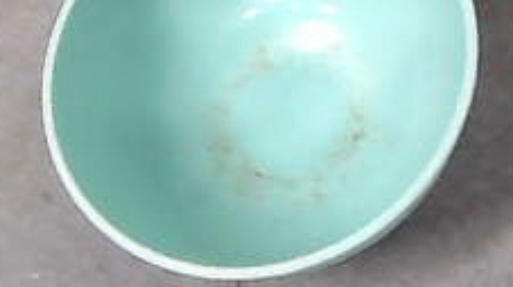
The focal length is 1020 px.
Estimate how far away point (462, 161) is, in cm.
30.0
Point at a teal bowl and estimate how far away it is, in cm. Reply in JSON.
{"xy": [263, 50], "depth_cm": 32.9}
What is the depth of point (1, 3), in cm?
38.3
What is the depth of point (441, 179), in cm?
30.1
